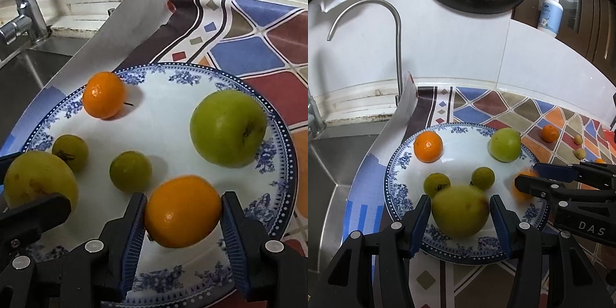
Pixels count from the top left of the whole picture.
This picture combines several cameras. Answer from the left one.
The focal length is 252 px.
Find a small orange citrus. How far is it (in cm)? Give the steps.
Position in the image: (103, 94)
Opposite edges: (97, 118), (111, 72)
Span in pixels = √((111 − 97)² + (118 − 72)²) = 48 px
Physical span ≈ 4.0 cm
Depth = focal length × physical span ÷ span in pixels = 252 × 4.0 ÷ 48 = 21.0 cm
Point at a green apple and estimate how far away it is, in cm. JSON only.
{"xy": [228, 127], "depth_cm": 14.4}
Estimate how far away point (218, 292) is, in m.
0.108
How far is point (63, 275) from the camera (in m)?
0.060
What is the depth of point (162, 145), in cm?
19.0
